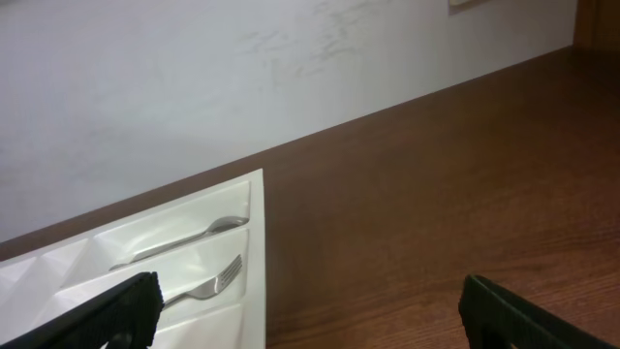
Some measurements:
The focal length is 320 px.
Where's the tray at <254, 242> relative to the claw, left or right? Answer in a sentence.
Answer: In this image, the tray at <254, 242> sits on the gripper's left.
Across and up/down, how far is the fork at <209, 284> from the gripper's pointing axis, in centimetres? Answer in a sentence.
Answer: To line the gripper up with the fork at <209, 284> in its own frame, it should move 11.0 centimetres left and 18.8 centimetres down.
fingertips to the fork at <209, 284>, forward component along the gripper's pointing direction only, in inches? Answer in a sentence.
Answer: Moving straight along its axis, the tool tip reaches the level of the fork at <209, 284> after 7.7 inches.
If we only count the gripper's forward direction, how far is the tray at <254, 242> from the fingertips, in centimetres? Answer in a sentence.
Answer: The forward distance from the fingertips along the tool axis to the tray at <254, 242> is 20.2 centimetres.
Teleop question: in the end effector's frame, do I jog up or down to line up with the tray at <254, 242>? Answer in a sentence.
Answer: In the gripper's frame, pointing straight at the tray at <254, 242> requires the gripper to move down.
